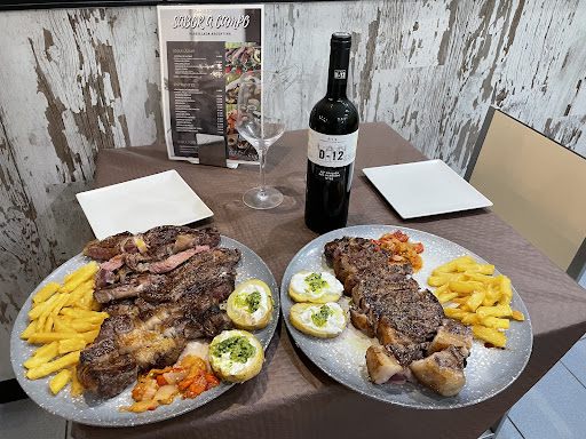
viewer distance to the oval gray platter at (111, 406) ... 26.8 in.
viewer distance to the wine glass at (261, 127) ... 38.8 in.
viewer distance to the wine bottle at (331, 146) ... 33.2 in.
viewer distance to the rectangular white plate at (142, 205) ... 38.6 in.
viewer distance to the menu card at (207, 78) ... 41.4 in.
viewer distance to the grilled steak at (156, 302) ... 31.2 in.
